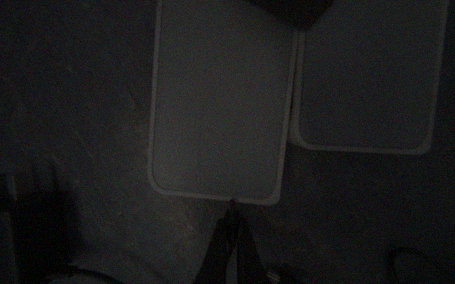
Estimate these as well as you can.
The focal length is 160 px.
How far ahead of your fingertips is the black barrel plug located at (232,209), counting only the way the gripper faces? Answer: 0.007 m
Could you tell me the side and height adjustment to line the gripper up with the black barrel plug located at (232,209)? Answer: 0.003 m to the right; 0.007 m up
